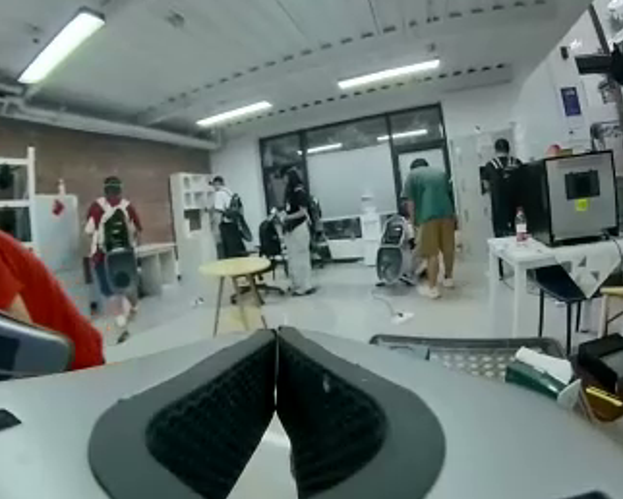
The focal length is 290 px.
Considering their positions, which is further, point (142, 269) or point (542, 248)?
point (142, 269)

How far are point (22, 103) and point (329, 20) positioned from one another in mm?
3479

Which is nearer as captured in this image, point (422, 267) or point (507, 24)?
point (507, 24)

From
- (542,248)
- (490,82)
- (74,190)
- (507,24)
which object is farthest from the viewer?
(490,82)

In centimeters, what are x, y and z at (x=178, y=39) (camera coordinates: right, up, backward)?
(-125.0, 197.8, -213.8)

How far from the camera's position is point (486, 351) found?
2.865ft

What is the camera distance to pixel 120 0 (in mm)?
1306

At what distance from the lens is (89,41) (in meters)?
1.547

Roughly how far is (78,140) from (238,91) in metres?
2.330

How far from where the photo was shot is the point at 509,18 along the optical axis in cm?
211.3

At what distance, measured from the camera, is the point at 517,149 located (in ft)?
12.382

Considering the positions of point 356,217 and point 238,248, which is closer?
point 238,248

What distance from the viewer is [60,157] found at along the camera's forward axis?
110.78 inches

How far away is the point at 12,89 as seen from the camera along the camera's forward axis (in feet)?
6.151

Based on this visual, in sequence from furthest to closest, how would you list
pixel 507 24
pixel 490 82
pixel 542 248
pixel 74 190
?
pixel 490 82 → pixel 74 190 → pixel 507 24 → pixel 542 248

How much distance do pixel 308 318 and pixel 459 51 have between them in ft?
12.246

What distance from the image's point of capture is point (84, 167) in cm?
312.6

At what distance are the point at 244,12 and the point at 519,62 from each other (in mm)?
4050

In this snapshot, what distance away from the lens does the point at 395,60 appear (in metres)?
3.218

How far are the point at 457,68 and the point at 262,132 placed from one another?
3482 millimetres

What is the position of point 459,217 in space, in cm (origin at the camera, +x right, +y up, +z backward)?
(216.6, 40.5, -409.9)

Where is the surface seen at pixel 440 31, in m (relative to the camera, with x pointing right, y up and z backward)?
(1.396, 2.137, -2.372)

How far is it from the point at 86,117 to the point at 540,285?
4888 millimetres
